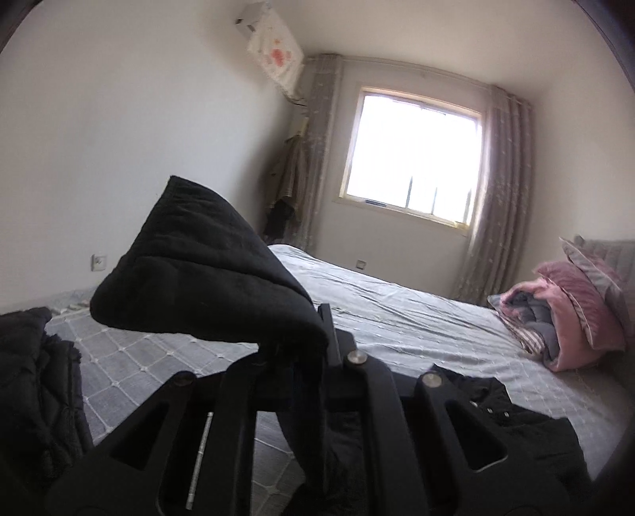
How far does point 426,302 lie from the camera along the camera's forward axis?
1.23 m

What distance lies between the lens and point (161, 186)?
1.19 metres

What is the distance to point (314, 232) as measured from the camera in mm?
2475

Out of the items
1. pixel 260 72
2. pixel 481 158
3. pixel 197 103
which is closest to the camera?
pixel 197 103

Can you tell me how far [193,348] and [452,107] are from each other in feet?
9.71

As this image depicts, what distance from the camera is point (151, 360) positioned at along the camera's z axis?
0.39m

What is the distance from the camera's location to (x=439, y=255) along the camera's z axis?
2.17m

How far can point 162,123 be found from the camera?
3.395 ft

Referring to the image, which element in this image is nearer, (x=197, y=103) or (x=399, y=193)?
(x=197, y=103)

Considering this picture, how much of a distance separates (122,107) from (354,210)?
7.037 feet

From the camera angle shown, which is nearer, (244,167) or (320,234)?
(244,167)

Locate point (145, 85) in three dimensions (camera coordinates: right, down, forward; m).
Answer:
(-0.825, -0.850, 0.818)

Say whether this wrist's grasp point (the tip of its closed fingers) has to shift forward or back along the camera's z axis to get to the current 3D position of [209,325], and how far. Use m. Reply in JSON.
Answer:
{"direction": "back", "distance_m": 0.060}

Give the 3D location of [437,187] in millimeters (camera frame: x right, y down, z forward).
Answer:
(1338, -673, 2230)

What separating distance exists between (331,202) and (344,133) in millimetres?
760

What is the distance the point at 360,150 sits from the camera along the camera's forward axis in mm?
2385

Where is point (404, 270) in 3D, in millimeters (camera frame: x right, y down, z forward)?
(950, 178, 2303)

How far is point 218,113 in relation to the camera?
140.9 cm

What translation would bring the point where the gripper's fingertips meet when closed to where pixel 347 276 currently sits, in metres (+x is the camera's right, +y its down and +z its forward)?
(0.229, 0.100, 1.289)

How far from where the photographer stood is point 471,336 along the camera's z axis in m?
0.84

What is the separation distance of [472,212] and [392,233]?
0.89m

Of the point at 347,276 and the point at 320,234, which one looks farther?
the point at 320,234

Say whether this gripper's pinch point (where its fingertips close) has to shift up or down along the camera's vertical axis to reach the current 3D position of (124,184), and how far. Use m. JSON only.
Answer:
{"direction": "up", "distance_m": 0.380}

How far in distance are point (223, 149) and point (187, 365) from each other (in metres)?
1.57

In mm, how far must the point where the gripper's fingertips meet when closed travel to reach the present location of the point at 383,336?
720

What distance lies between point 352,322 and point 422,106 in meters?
2.52

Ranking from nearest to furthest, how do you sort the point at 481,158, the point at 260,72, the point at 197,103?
the point at 197,103 < the point at 260,72 < the point at 481,158
